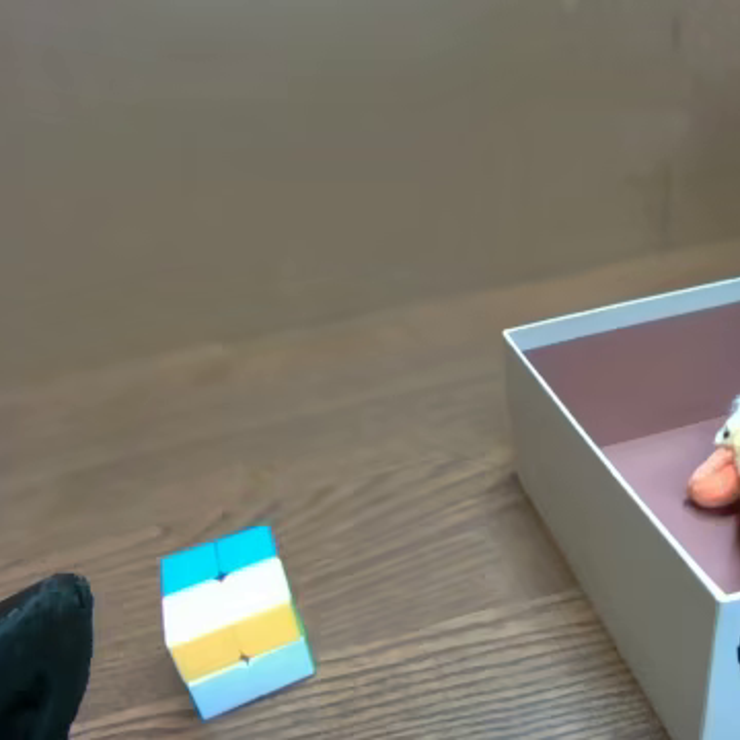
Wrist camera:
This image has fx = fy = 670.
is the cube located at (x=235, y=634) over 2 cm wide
yep
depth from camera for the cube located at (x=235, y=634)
26.0 cm.
